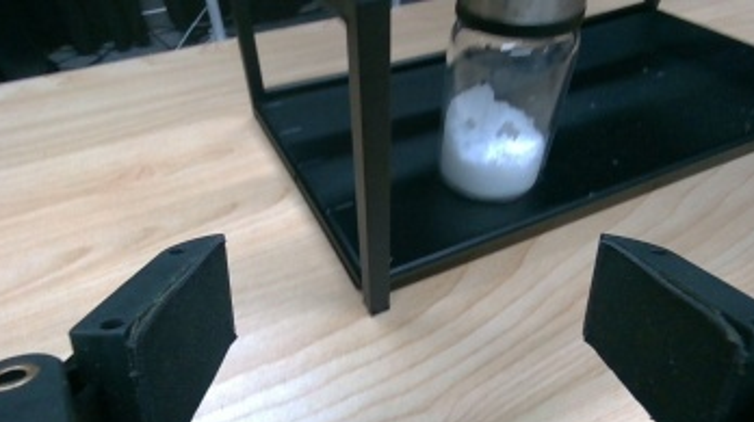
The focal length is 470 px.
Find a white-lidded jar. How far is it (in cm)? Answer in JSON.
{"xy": [514, 44], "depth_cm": 19.4}
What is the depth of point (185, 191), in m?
0.289
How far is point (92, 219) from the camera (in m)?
0.272
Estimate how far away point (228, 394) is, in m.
0.196
